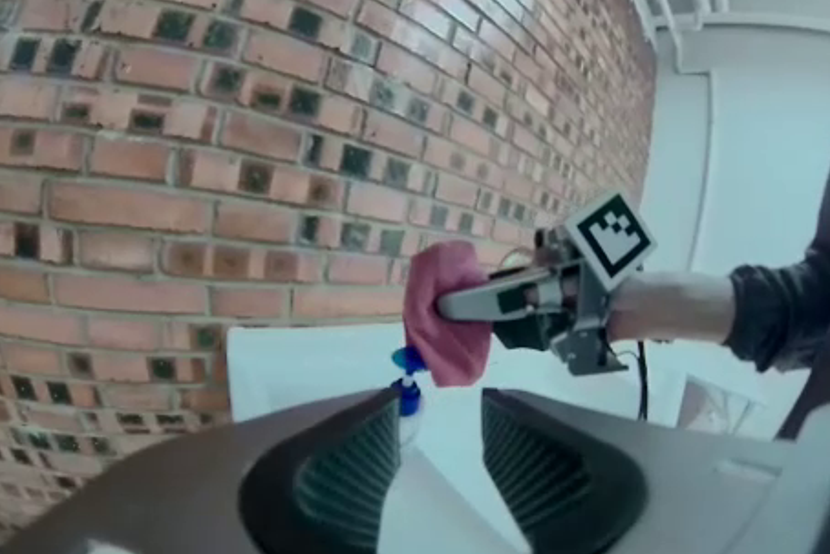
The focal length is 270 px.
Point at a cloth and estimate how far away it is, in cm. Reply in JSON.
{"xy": [441, 320], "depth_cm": 24.3}
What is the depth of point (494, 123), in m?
0.582
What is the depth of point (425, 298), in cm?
24.6
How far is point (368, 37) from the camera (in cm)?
36.7
